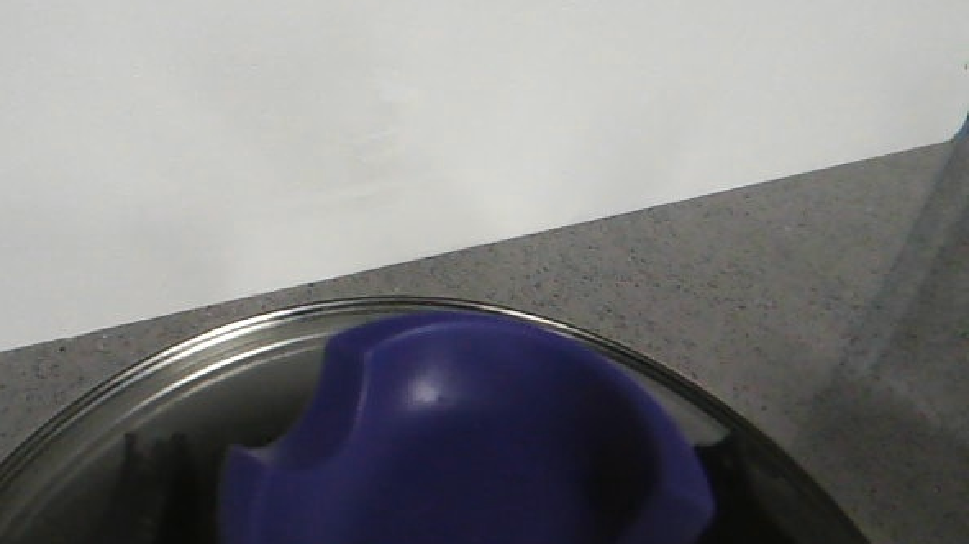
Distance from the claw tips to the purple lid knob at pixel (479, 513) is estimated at 0.9 centimetres.
